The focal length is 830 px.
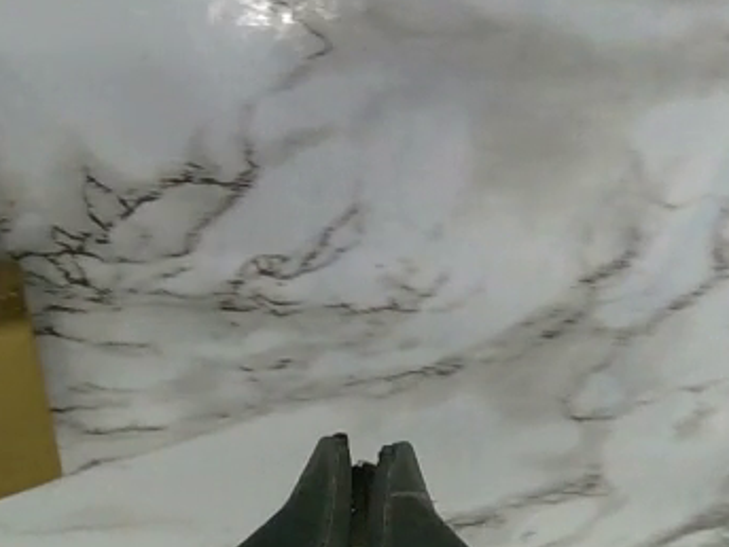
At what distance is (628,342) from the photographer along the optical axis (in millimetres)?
233

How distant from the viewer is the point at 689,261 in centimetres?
22.0

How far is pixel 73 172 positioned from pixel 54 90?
1.5cm

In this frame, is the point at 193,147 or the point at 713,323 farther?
the point at 713,323

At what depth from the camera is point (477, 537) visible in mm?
274

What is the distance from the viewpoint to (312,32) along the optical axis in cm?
14.7

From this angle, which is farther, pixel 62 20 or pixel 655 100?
pixel 655 100

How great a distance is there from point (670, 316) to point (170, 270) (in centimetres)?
14.2

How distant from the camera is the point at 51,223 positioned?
0.153 meters

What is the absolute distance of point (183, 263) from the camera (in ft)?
0.550

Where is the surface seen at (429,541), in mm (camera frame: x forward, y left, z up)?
(92, -7, -31)

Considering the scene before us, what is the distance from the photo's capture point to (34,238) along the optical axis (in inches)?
6.04

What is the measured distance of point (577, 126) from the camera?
0.179 metres

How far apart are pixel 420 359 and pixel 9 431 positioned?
9.6 cm

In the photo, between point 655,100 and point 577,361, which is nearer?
point 655,100

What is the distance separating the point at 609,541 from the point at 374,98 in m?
0.224

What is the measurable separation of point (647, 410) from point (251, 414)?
132 mm

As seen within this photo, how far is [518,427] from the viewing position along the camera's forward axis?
0.791ft

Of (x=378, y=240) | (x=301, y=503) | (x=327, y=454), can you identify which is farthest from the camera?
(x=378, y=240)

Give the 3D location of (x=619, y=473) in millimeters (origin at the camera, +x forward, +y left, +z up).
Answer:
(279, -89, -70)

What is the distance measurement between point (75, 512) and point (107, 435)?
0.027 meters

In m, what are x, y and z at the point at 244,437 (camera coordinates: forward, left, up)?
(0.204, 0.029, -0.041)

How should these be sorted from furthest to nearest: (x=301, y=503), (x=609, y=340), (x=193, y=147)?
(x=609, y=340) > (x=193, y=147) > (x=301, y=503)
